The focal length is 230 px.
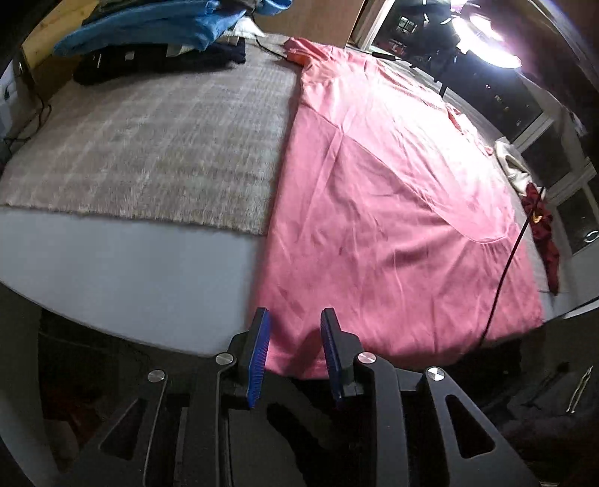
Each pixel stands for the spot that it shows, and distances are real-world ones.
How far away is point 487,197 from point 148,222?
17.17 inches

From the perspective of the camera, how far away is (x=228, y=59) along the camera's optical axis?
0.23m

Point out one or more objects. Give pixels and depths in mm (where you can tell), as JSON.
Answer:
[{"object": "pink shirt", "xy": [393, 187], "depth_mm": 198}, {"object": "dark red garment", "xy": [543, 224]}, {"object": "black cable", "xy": [504, 273]}]

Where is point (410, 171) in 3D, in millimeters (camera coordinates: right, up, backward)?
(122, 86, -216)

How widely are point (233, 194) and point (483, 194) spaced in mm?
361

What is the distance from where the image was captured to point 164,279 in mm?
119

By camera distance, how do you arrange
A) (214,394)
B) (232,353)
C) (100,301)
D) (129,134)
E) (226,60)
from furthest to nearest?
(226,60)
(129,134)
(100,301)
(232,353)
(214,394)

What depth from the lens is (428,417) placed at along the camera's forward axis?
0.05 m

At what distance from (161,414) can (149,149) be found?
184 mm

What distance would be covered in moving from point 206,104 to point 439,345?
304mm

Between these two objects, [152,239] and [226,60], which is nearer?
[152,239]

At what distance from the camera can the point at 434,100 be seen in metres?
0.41

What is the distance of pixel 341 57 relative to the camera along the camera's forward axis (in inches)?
14.05

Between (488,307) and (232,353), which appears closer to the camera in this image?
(232,353)

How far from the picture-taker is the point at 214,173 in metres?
0.15

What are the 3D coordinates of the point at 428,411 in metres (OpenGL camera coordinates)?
(0.041, -0.050, -0.051)

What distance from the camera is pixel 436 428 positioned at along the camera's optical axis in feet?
0.14

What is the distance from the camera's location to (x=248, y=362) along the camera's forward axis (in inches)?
2.96
